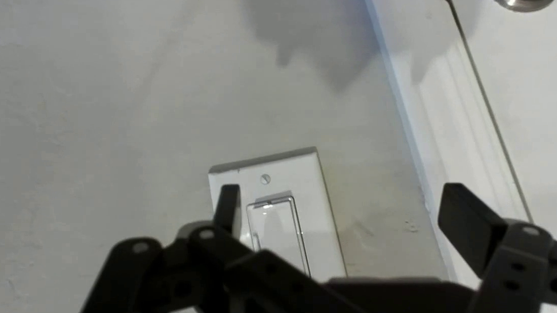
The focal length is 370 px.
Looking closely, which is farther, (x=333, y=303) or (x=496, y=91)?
(x=496, y=91)

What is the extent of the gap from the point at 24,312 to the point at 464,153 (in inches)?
13.03

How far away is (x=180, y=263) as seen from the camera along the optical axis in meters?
0.11

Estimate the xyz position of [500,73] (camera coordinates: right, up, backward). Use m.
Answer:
(0.173, 0.065, -0.293)

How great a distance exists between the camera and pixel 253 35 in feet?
0.99

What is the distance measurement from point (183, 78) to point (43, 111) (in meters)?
0.11

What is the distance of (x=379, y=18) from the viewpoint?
0.30 m

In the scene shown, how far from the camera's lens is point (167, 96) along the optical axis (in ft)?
0.95

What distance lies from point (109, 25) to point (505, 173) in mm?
327

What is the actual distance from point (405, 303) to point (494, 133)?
0.770 feet

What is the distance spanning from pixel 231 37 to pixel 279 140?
96 mm

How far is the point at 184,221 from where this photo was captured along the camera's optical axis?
26.6 cm

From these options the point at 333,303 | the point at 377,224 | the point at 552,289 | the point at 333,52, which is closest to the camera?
the point at 333,303

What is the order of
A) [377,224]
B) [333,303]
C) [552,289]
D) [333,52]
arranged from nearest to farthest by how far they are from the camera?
1. [333,303]
2. [552,289]
3. [377,224]
4. [333,52]

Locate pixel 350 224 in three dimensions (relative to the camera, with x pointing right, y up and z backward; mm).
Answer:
(50, -47, -258)

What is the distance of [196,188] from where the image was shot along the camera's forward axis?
10.67 inches

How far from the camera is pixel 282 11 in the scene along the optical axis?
30.8 centimetres

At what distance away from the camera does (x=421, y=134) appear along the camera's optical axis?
0.27 m

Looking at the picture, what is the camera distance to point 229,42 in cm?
30.0

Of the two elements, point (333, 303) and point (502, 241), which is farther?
point (502, 241)

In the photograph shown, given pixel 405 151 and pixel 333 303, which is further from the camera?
pixel 405 151

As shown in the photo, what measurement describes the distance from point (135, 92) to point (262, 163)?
11.7 cm

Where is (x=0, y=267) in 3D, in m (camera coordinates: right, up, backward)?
(-0.199, -0.079, -0.262)
